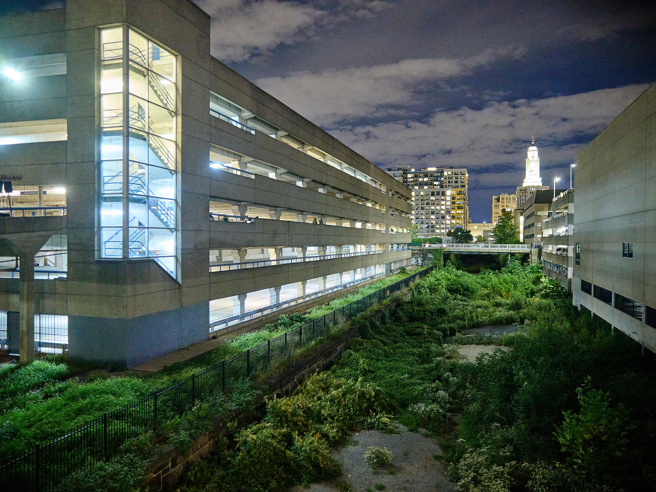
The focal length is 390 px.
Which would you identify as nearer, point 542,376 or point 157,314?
point 542,376

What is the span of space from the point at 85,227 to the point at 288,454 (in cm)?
1117

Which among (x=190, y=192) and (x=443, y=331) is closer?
(x=190, y=192)

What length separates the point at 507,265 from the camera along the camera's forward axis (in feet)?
207

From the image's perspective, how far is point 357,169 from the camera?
1572 inches

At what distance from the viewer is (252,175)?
2287cm

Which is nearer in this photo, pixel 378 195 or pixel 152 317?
pixel 152 317

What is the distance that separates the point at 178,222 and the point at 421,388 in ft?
41.2

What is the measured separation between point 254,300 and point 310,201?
9.65 metres

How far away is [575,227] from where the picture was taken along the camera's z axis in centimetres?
2832

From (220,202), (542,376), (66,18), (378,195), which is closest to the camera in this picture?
(542,376)

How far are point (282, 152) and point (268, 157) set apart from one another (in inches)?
69.9

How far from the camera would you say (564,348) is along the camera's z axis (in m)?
14.4

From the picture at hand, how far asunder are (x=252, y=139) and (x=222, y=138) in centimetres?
287

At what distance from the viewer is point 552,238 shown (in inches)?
1754

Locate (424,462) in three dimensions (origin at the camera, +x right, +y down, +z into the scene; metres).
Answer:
(2.81, 6.29, 11.28)

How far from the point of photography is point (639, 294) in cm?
1604

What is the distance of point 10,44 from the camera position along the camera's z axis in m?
16.0

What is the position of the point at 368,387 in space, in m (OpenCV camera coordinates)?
(1.59, 5.51, 15.22)

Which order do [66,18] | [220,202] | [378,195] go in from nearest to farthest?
[66,18]
[220,202]
[378,195]

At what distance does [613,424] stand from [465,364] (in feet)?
28.2

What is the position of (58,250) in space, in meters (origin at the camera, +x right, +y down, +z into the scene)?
(-10.87, 0.18, 16.15)

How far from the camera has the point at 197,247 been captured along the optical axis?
710 inches
